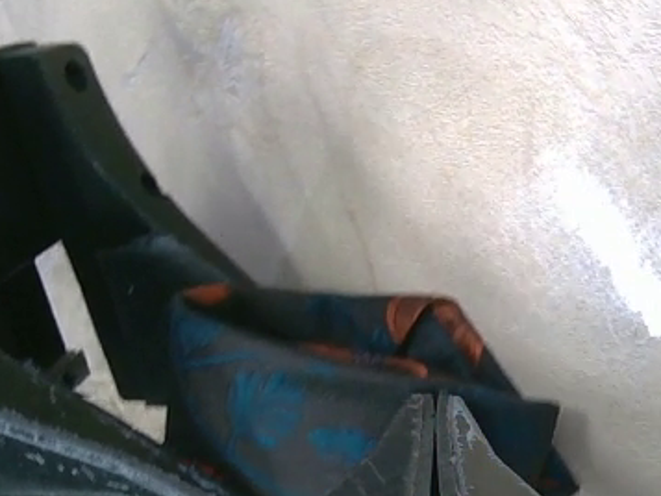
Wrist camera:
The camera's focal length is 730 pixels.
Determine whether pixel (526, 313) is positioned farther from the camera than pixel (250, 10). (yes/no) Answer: no
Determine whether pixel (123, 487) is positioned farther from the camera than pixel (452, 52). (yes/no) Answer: no
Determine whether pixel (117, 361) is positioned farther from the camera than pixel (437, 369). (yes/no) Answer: yes
